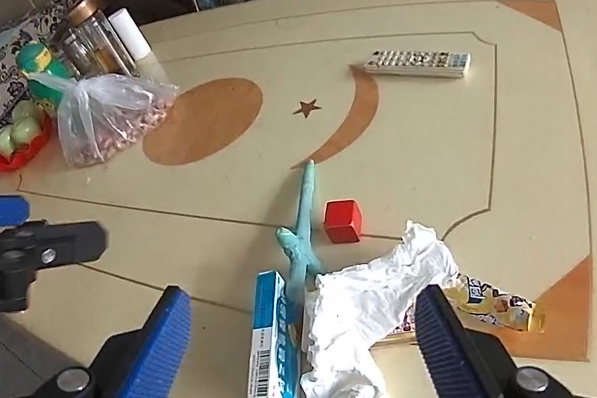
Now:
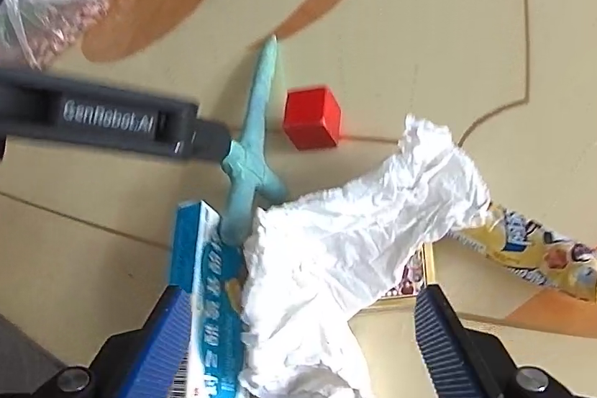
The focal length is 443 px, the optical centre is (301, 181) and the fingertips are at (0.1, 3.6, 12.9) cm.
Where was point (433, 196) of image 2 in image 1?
[423, 270]
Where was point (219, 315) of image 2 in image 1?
[286, 343]
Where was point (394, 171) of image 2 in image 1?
[399, 254]
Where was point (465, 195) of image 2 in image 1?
[443, 269]
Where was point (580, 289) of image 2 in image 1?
[517, 324]
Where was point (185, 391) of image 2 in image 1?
[268, 385]
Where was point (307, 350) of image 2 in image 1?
[345, 363]
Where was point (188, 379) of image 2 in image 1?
[269, 378]
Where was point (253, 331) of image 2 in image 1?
[315, 344]
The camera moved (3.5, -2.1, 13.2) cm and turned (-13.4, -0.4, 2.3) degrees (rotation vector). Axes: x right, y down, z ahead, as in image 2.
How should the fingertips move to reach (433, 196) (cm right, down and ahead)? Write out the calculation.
Match in image 1: (423, 270)
Lens distortion: too large to triangulate
Depth ≈ 20.0 cm
Right of the camera ≈ 6.2 cm
Down from the camera ≈ 0.7 cm
From the fingertips = (right, down, depth) − fingertips = (6.2, 0.7, 20.0) − (0.1, 3.6, 12.9) = (6.1, -2.9, 7.1) cm
Is that point where the fingertips would close? no
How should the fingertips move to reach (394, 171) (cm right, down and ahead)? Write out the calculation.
Match in image 1: (399, 254)
Lens distortion: too large to triangulate
Depth ≈ 20.4 cm
Right of the camera = (x − centre x) × depth / focal length = (394 − 301) × 20.4 / 443 = 4.3 cm
Down from the camera = (y − centre y) × depth / focal length = (171 − 181) × 20.4 / 443 = -0.5 cm
From the fingertips = (right, down, depth) − fingertips = (4.3, -0.5, 20.4) − (0.1, 3.6, 12.9) = (4.2, -4.1, 7.5) cm
Is that point where the fingertips would close? no
